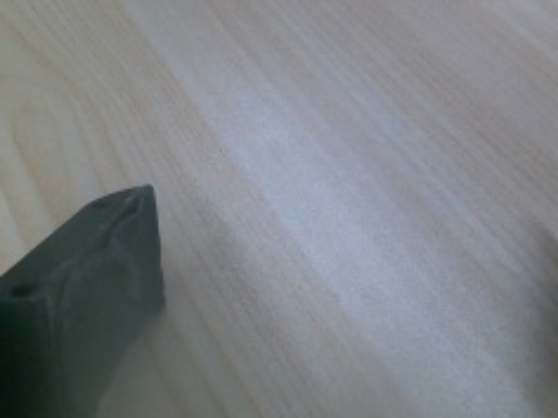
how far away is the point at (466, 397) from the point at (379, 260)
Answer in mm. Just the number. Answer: 30
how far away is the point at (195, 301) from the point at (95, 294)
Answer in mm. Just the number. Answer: 34
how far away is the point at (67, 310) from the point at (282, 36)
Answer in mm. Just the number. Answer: 93
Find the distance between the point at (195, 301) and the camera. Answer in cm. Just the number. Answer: 10.5
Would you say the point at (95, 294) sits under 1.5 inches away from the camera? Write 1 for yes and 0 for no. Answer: 0
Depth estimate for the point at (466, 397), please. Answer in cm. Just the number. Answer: 9.2
